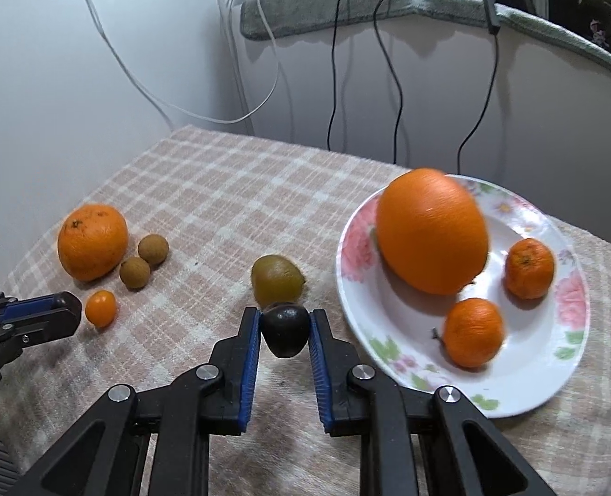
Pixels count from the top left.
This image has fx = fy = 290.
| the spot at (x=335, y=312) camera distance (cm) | 17.6 |
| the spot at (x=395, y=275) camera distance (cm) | 17.7 |
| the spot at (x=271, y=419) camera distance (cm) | 13.1 |
